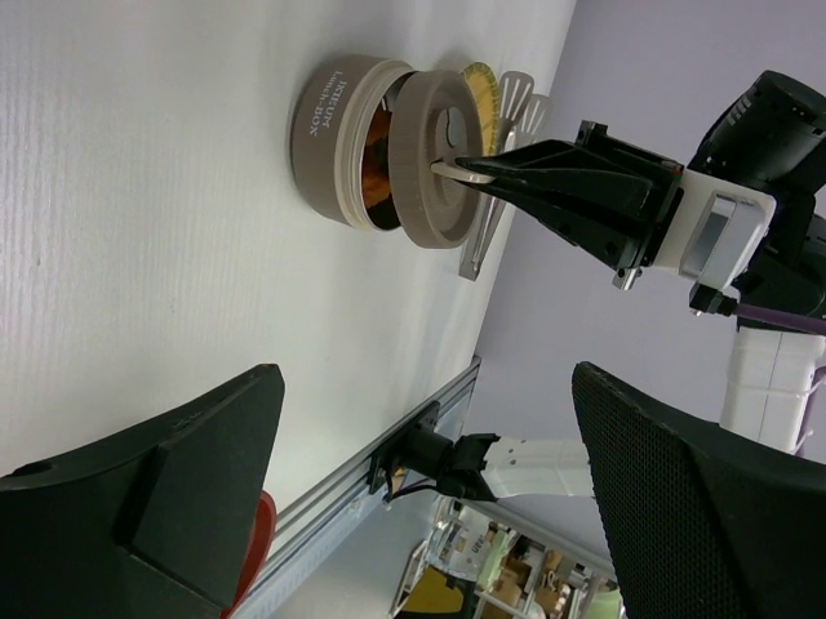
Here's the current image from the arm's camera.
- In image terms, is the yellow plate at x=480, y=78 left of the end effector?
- No
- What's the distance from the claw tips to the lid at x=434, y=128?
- 20.1 centimeters
